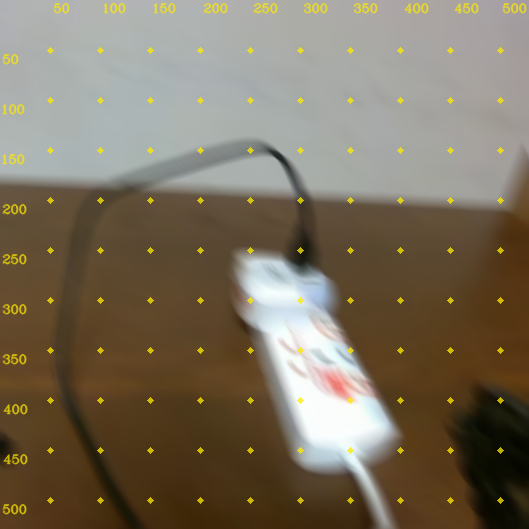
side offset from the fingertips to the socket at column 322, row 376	right 0.069 m
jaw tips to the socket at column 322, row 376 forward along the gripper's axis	0.187 m
